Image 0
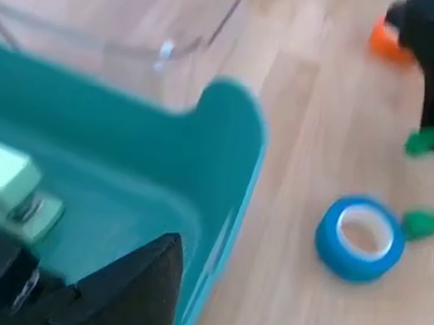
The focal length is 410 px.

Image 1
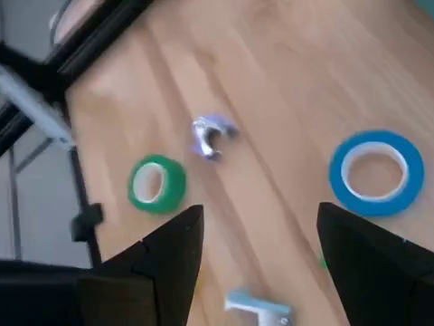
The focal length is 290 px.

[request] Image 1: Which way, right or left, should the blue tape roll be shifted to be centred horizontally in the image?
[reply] Left.
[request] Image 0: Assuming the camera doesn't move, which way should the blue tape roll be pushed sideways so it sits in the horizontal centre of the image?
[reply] Left.
